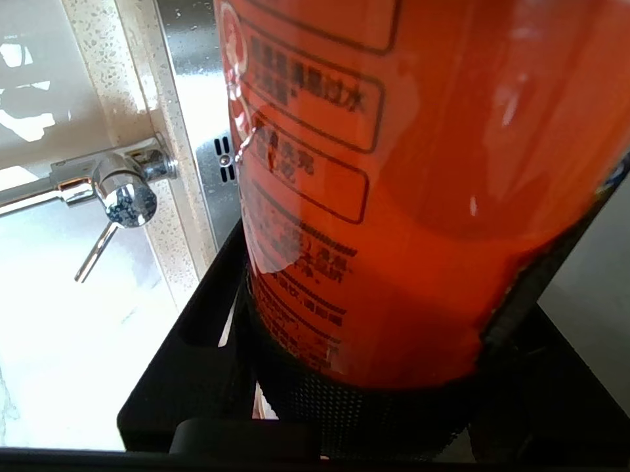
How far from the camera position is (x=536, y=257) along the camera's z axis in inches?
2.29

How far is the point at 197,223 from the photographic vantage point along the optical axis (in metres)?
0.467

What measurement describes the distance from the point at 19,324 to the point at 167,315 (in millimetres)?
186

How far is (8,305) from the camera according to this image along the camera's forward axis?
0.510 meters

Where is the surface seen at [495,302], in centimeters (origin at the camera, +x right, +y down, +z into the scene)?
(2.6, 1.0, 6.2)

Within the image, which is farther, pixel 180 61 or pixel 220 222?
pixel 220 222

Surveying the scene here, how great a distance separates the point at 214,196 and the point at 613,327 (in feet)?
1.226

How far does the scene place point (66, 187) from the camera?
0.401 metres

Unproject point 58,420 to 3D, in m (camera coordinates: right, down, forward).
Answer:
(-0.383, 0.276, 0.631)

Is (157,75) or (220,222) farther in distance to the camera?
(220,222)

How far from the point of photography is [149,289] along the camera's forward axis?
602 millimetres

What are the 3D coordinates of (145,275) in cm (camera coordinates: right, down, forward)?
(-23.2, 5.5, 58.6)

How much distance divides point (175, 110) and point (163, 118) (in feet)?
0.056

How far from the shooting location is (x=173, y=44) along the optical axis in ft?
1.182

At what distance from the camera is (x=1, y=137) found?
40.8cm

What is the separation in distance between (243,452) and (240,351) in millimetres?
24

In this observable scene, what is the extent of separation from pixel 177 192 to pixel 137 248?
0.115 m

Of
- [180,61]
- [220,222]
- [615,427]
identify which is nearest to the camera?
[615,427]

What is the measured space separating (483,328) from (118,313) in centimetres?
61.7

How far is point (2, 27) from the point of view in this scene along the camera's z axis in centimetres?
37.7

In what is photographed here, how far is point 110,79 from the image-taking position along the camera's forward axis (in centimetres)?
43.1

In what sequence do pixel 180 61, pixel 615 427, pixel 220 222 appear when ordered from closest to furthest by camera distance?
pixel 615 427
pixel 180 61
pixel 220 222

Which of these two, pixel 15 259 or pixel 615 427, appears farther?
pixel 15 259
